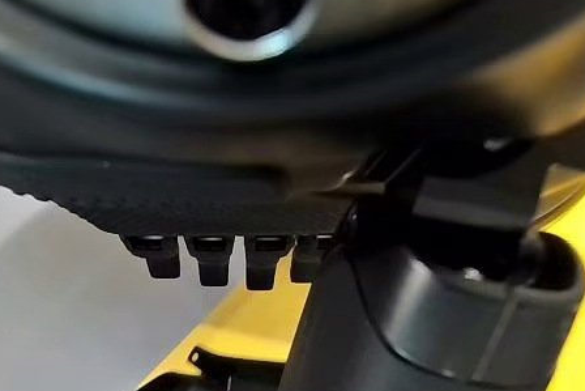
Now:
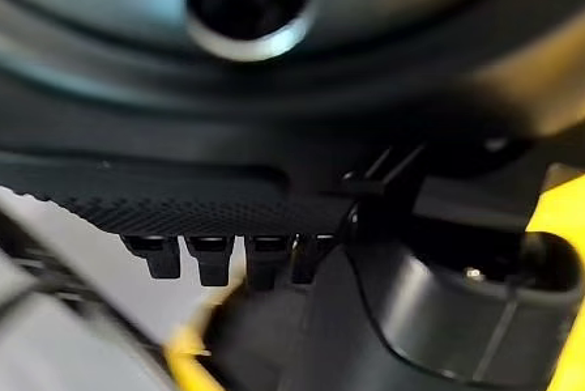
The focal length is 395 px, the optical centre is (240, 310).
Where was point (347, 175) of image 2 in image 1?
on the gripper
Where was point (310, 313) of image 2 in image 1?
on the gripper
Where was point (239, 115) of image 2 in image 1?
on the gripper
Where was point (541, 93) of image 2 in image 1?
on the gripper
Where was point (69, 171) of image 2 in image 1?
on the gripper
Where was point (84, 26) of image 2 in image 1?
on the gripper
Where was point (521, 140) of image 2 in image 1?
on the gripper
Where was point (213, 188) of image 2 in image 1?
on the gripper
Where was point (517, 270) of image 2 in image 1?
on the gripper
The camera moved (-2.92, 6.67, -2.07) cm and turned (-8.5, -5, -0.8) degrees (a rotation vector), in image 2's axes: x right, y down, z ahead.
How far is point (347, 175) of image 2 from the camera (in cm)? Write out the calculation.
In image 1: it moves with the camera, so can't triangulate
Depth by eye ≈ 5.6 cm
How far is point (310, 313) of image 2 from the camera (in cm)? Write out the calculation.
In image 1: it moves with the camera, so can't triangulate
Depth by eye ≈ 7.1 cm
